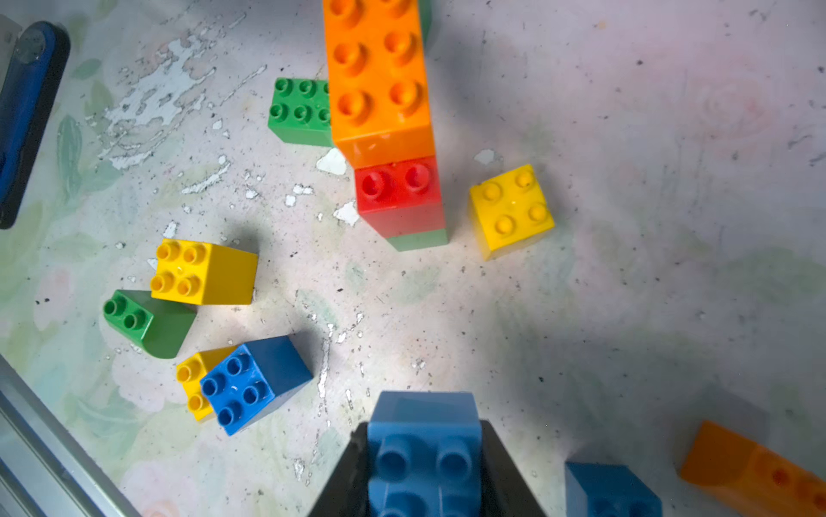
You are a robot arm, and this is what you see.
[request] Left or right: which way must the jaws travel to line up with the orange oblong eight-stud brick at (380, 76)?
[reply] left
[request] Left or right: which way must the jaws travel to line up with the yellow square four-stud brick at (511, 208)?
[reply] right
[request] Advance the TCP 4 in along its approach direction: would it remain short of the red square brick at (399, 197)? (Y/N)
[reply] N
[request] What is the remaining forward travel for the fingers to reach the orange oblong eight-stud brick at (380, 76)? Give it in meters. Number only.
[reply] 0.043
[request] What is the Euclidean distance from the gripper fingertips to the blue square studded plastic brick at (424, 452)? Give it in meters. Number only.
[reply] 0.017
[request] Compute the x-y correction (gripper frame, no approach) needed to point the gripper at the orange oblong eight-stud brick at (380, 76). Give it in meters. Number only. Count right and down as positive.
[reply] -0.013, -0.097
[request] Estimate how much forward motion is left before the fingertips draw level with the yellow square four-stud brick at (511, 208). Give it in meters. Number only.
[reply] 0.075
